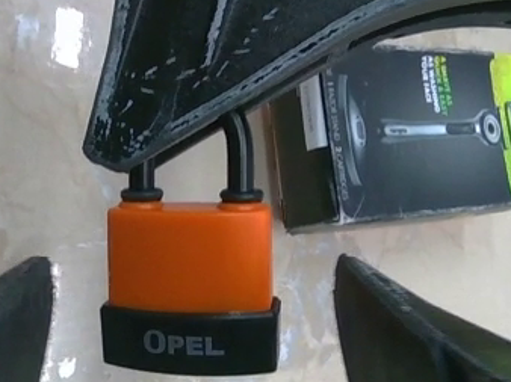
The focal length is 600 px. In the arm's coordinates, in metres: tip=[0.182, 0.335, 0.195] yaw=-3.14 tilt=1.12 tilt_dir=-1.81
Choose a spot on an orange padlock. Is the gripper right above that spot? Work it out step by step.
Orange padlock: pixel (191, 308)
Spot straight below the gripper: (192, 269)
Error right in the picture ≈ -0.002 m
Error up in the picture ≈ -0.010 m
Picture right, in the arm's axes = (cos(yaw), sin(yaw)) = (cos(-3.14), sin(-3.14)) = (-1.000, -0.002)
Picture up, in the arm's axes = (-sin(yaw), cos(yaw)) = (0.002, -1.000)
Move = error right * picture right + error up * picture up = -0.002 * (-1.000, -0.002) + (-0.010) * (0.002, -1.000) = (0.002, 0.010) m
New position = tip + move = (0.182, 0.335) + (0.002, 0.010) = (0.184, 0.345) m
Length of the move = sqrt(0.002^2 + 0.010^2) = 0.010 m
Lined up (within 0.02 m)? 0.010 < 0.02, so yes
